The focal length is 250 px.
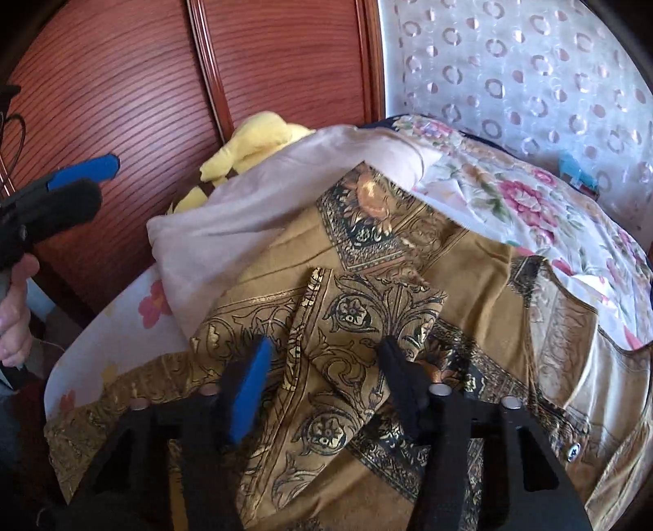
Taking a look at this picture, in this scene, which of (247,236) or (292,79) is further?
(292,79)

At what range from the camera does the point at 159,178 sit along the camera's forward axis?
0.574m

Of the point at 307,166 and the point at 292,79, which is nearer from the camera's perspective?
the point at 307,166

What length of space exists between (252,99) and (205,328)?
30.49 inches

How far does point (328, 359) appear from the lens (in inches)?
4.74

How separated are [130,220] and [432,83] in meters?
1.987

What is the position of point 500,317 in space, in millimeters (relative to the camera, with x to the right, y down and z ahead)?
(107, 23, 130)

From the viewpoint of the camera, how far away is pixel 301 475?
0.279ft

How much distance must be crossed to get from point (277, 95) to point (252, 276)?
2.617 ft

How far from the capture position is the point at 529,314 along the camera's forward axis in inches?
5.04

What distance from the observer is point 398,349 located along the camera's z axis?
101 millimetres

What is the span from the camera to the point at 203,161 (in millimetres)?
649

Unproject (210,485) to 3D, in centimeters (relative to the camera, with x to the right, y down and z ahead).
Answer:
(-2.5, 4.5, 3.8)

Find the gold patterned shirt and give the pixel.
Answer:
(407, 286)

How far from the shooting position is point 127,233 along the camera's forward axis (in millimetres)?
572

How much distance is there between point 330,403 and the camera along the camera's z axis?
106 millimetres

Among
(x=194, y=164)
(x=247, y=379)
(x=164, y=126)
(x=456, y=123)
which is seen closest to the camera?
(x=247, y=379)
